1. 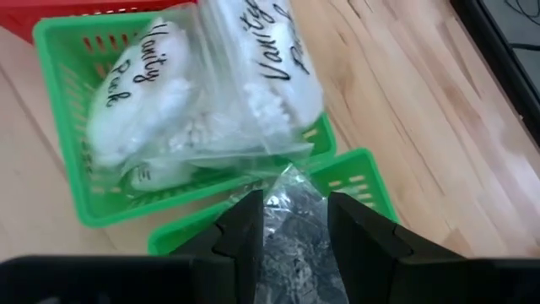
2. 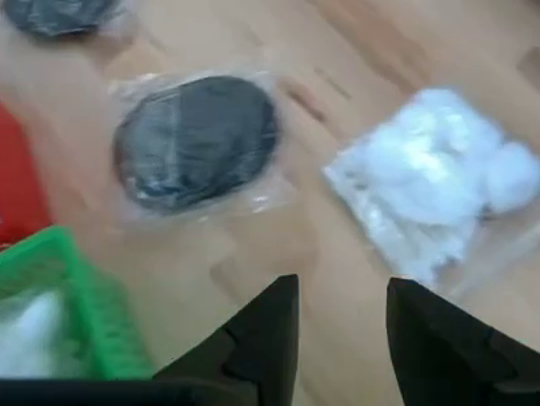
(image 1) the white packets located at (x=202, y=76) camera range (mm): 132
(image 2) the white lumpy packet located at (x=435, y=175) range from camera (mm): 192
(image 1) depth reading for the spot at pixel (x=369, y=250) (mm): 70
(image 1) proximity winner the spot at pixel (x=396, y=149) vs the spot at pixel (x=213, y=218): spot at pixel (x=213, y=218)
